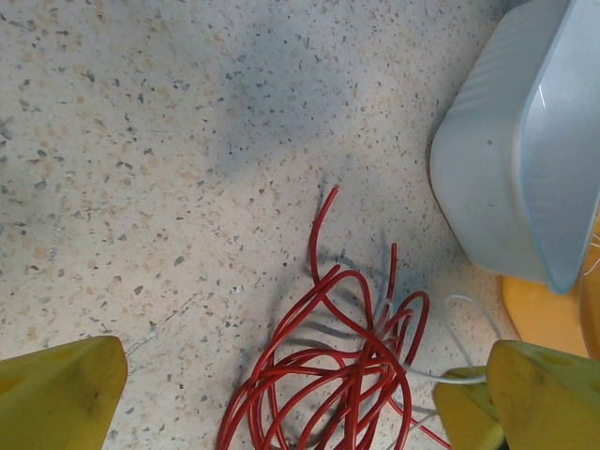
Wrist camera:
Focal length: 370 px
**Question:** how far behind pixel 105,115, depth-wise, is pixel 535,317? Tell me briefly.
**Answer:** Close to 19.3 cm.

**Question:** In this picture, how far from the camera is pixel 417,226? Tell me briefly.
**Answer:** 25.4 cm.

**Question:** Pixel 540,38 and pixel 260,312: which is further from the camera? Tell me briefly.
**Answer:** Pixel 540,38 is the more distant one.

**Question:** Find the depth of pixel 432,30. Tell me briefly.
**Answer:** Its depth is about 25.8 cm.

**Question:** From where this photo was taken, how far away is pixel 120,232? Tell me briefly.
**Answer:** Looks like 13.3 cm.

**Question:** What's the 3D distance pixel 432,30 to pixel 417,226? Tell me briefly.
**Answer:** roughly 14.0 cm

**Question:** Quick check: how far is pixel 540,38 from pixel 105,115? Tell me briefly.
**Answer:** 26.7 cm or so.

